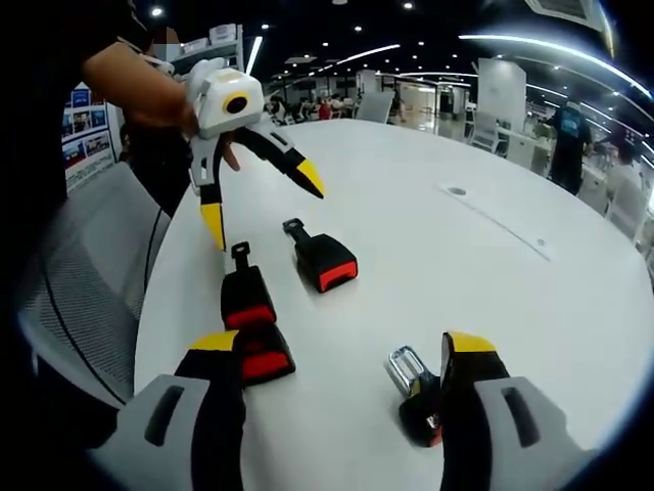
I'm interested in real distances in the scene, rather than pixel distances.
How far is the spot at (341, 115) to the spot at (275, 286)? 215.7 inches
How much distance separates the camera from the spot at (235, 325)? 6.8 inches
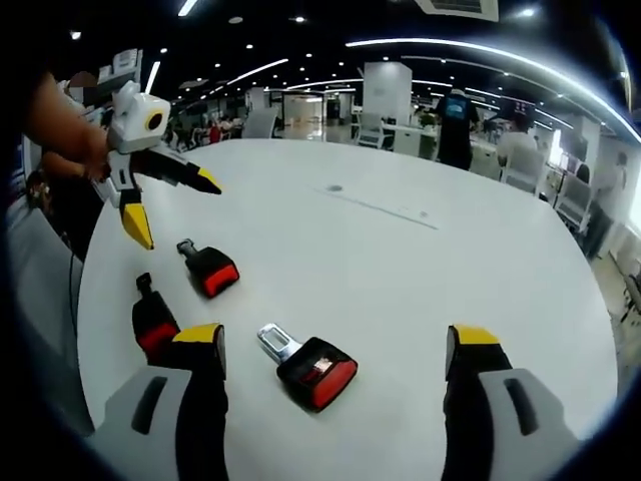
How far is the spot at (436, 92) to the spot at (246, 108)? 227.6 inches
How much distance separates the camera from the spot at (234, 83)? 195.6 inches
